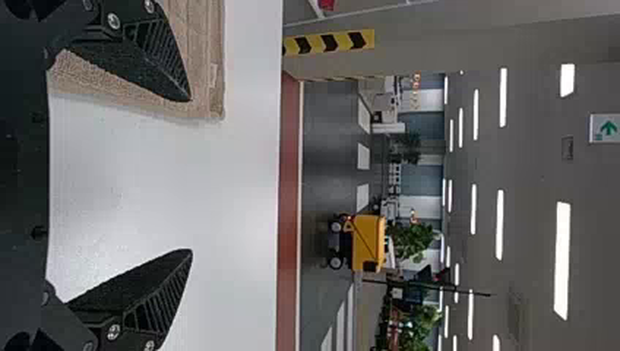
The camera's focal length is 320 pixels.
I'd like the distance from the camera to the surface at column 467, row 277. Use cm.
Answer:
Approx. 881.0 cm
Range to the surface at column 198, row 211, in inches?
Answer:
Approx. 14.2 in
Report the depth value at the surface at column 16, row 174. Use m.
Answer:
Approx. 0.097 m
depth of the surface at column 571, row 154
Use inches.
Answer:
Approx. 131.7 in
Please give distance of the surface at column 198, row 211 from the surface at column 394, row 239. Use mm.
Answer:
Approx. 9146 mm
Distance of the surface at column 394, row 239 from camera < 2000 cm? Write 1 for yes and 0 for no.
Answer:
1
